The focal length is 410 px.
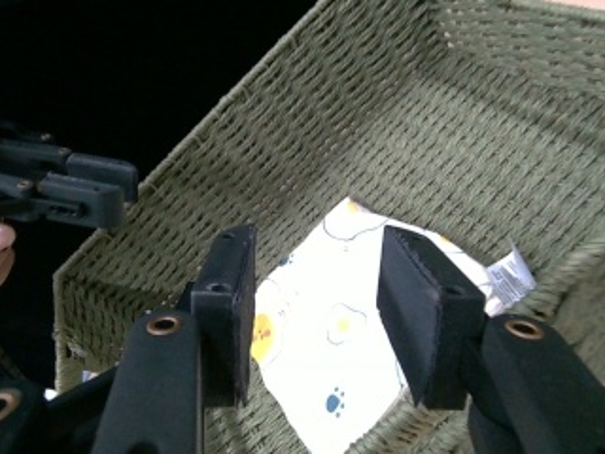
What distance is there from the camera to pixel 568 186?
0.856ft

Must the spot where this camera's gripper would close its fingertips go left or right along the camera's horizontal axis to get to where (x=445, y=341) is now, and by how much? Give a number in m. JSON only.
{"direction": "right", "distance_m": 0.023}

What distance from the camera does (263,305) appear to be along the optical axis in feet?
1.07

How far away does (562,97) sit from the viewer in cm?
29.3

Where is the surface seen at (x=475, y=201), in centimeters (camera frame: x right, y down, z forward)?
(11.8, -1.7, 28.9)

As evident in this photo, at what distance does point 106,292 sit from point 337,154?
9.47 inches

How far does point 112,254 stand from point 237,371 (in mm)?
295

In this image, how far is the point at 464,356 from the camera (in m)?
0.07

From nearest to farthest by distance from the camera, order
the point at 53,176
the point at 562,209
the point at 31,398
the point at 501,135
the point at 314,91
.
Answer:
the point at 31,398 → the point at 53,176 → the point at 562,209 → the point at 501,135 → the point at 314,91

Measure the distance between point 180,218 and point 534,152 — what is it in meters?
0.27

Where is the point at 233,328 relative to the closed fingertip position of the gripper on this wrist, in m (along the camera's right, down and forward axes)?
(-0.014, 0.012, -0.039)

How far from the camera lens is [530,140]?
29.0 centimetres

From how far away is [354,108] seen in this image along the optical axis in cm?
36.9

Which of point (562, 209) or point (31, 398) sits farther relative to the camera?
point (562, 209)

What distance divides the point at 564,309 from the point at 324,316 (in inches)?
6.69

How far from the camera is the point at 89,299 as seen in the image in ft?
1.09

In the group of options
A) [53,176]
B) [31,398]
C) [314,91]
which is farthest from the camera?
[314,91]

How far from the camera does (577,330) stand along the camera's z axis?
0.15 meters

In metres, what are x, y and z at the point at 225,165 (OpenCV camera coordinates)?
(-0.064, -0.051, 0.338)

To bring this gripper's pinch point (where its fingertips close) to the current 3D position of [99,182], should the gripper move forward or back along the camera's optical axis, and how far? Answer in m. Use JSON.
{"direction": "forward", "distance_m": 0.097}

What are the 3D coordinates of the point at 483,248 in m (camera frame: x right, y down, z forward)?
(0.115, 0.014, 0.270)

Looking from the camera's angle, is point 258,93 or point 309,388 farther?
point 258,93

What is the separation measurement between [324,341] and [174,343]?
0.23m

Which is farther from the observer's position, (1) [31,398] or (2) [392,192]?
(2) [392,192]

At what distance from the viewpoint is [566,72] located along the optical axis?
0.28m

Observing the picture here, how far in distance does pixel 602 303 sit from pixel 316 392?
0.564 ft

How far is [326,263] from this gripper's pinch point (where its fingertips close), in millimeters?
198
